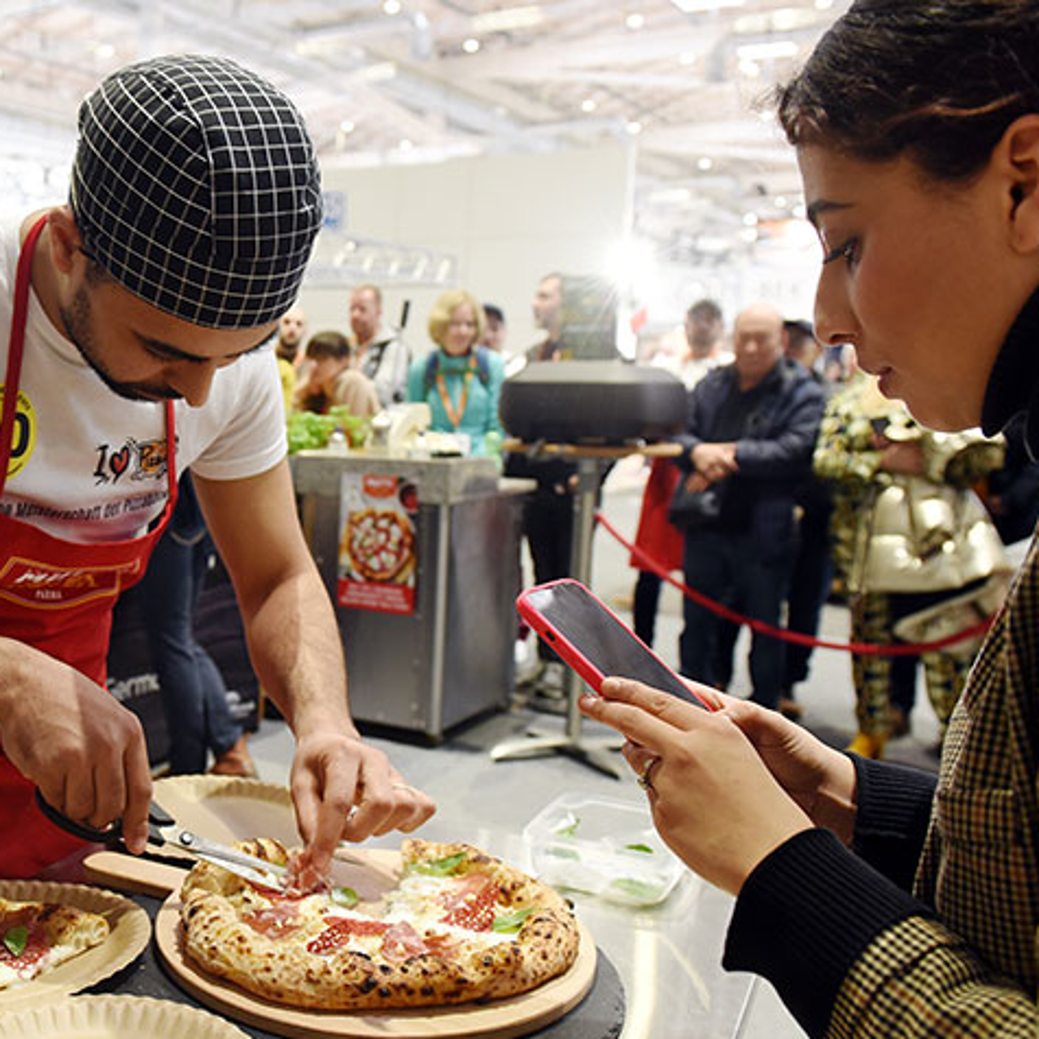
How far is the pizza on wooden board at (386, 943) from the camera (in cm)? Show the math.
Endpoints: (183, 946), (572, 911)
Real span ≈ 38.4 cm
Span in pixels = √((572 - 183)² + (946 - 911)²) = 391 px
Focal length ≈ 1170 px
Depth = focal length · real span / span in pixels = 1170 · 38.4 / 391 = 114.9 cm
